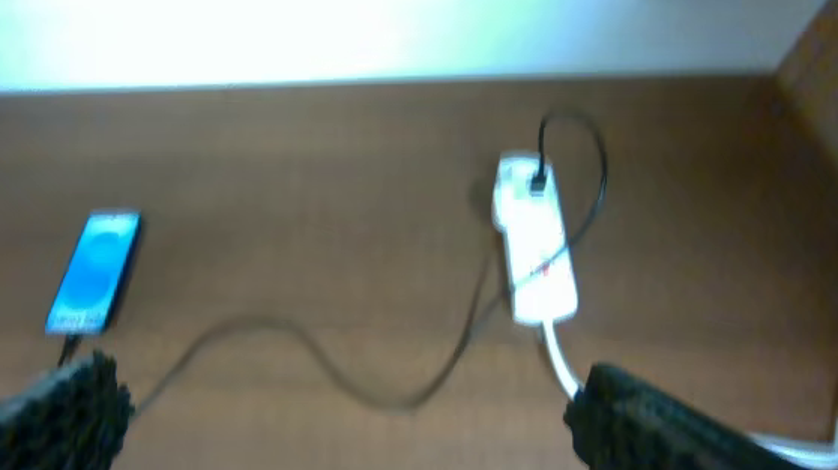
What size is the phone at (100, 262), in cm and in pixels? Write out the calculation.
True size ≈ 16.6 cm
Edges: (72, 334), (122, 210)
Apparent size = sqrt((122 - 72)^2 + (334 - 210)^2) = 134 px
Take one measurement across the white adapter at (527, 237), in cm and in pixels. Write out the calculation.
True size ≈ 6.8 cm
Edges: (505, 242), (563, 231)
Apparent size = sqrt((563 - 505)^2 + (242 - 231)^2) = 59 px
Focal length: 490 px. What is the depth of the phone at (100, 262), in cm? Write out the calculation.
Distance from the camera = focal length * true size / apparent size = 490 * 16.6 / 134 = 60.7 cm
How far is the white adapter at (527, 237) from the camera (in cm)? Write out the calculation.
Distance from the camera = focal length * true size / apparent size = 490 * 6.8 / 59 = 56.5 cm
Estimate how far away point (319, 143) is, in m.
0.709
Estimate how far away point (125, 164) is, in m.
0.712
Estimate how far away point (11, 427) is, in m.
0.066
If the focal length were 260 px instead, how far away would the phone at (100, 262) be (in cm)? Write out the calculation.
Distance from the camera = focal length * true size / apparent size = 260 * 16.6 / 134 = 32.2 cm
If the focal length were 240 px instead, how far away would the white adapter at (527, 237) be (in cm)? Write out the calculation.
Distance from the camera = focal length * true size / apparent size = 240 * 6.8 / 59 = 27.7 cm
